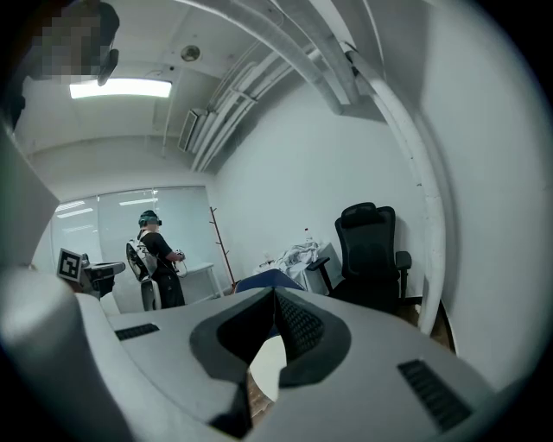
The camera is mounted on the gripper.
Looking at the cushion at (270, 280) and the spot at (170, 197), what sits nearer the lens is the cushion at (270, 280).
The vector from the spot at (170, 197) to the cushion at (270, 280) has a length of 2.4 metres.
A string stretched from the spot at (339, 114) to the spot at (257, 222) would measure 1.7 metres.
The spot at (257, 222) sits 2.0 metres from the camera.
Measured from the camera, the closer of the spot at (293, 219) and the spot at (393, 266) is the spot at (393, 266).
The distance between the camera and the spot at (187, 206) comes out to 2.2 metres.
